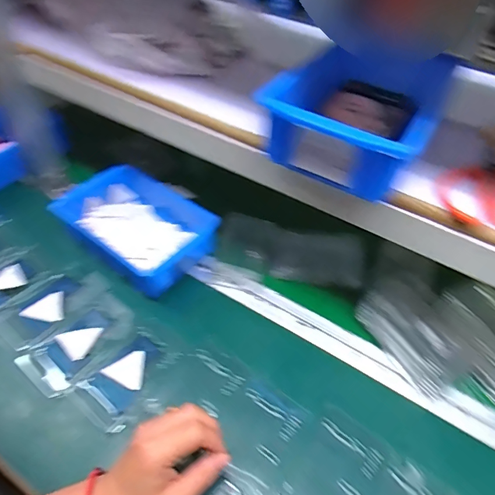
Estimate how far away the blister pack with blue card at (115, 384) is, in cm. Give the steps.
Endpoints: (79, 409), (158, 348)
True size ≈ 11.4 cm
Size in the image = √((158 - 79)² + (409 - 348)²) = 100 px
Focal length ≈ 410 px
Distance from the camera = focal length · true size / size in the image = 410 · 11.4 / 100 = 46.7 cm
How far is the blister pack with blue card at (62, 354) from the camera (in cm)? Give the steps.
Endpoints: (26, 376), (110, 322)
True size ≈ 12.0 cm
Size in the image = √((110 - 26)² + (376 - 322)²) = 100 px
Distance from the camera = focal length · true size / size in the image = 410 · 12.0 / 100 = 49.2 cm
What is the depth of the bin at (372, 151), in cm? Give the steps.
Endpoints: (254, 97), (444, 97)
True size ≈ 17.8 cm
Size in the image = 444 - 254 = 190 px
Distance from the camera = focal length · true size / size in the image = 410 · 17.8 / 190 = 38.4 cm
